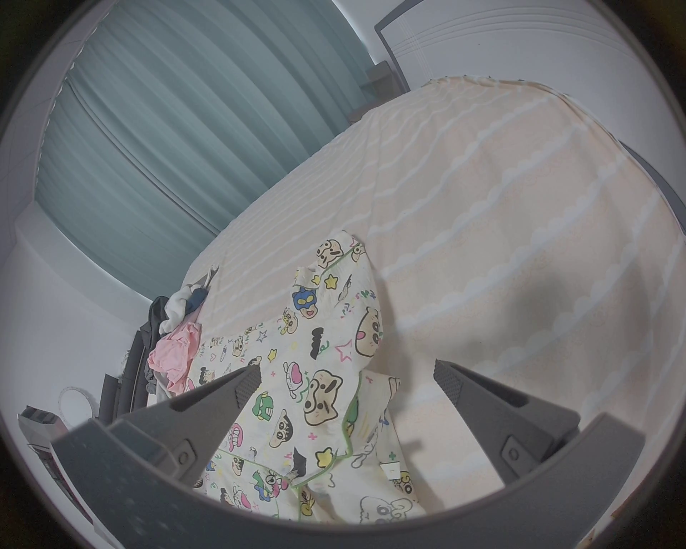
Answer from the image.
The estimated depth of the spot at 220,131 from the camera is 88.8 centimetres.
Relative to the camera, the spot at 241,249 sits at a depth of 67.4 centimetres.
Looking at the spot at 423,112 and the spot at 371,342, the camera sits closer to the spot at 371,342.
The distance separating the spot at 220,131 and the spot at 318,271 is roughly 133.3 centimetres.
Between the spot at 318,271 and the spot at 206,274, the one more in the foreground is the spot at 318,271.
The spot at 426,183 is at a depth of 26.1 centimetres.
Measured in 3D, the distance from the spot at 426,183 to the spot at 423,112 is 21.7 centimetres.
